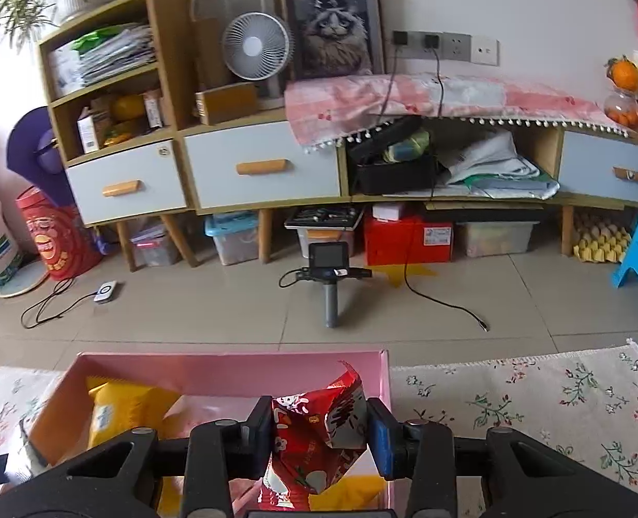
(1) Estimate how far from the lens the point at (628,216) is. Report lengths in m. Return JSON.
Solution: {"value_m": 0.969}
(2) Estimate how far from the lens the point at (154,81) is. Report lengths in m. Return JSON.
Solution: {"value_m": 0.986}
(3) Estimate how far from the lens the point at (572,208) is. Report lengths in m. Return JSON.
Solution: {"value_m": 0.881}
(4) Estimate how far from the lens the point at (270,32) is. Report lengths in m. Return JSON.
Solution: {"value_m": 0.825}
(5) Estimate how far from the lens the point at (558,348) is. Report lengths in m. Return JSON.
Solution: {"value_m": 0.692}
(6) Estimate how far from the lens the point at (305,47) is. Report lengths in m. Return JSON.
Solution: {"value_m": 0.961}
